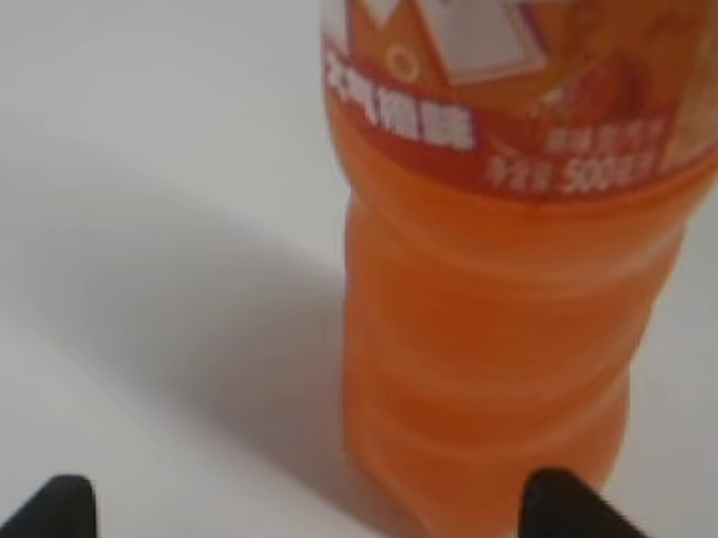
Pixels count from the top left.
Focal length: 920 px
### Do you see a bottle anywhere? (yes/no)
Yes

### If I drew a straight line from point (192, 122) to point (225, 225), how long would it be? Measure in inches.
1.9

### distance from point (353, 433) to point (402, 149)? Measure in inches.
3.6

